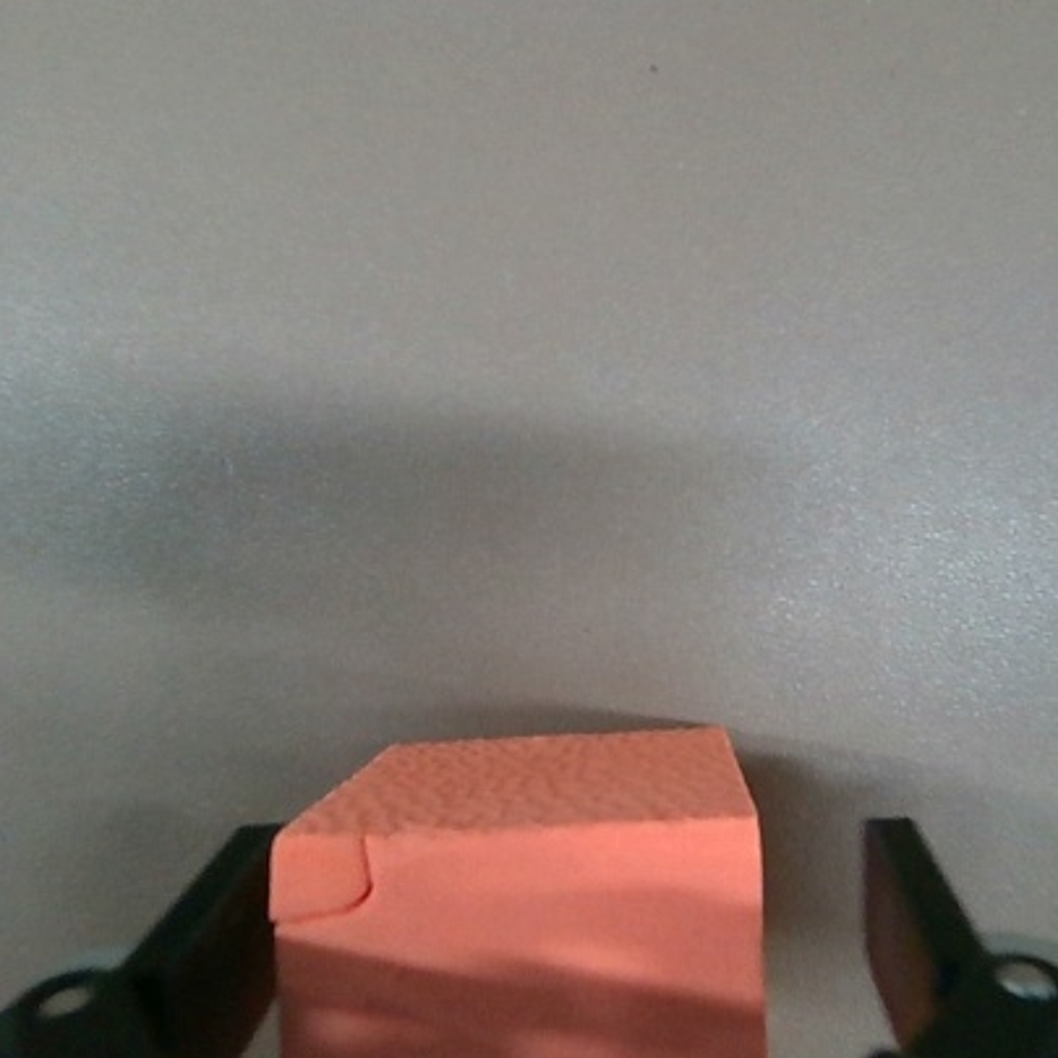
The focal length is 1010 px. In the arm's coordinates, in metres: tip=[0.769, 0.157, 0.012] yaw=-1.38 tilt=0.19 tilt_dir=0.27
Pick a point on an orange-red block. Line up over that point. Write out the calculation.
Orange-red block: pixel (515, 915)
Where the gripper would land: (579, 837)
Offset right in the picture ≈ -0.004 m
Offset up in the picture ≈ 0.004 m
Picture right, in the arm's axes = (cos(yaw), sin(yaw)) = (cos(-1.38), sin(-1.38)) = (0.190, -0.982)
Picture up, in the arm's axes = (-sin(yaw), cos(yaw)) = (0.982, 0.190)
Move = offset right × picture right + offset up × picture up = -0.004 × (0.190, -0.982) + 0.004 × (0.982, 0.190) = (0.003, 0.005) m
Goal = tip + move = (0.769, 0.157) + (0.003, 0.005) = (0.772, 0.162) m
Distance to move = √(0.003² + 0.005²) = 0.006 m
Lined up before moving (within 0.02 m)? 0.006 < 0.02, so yes
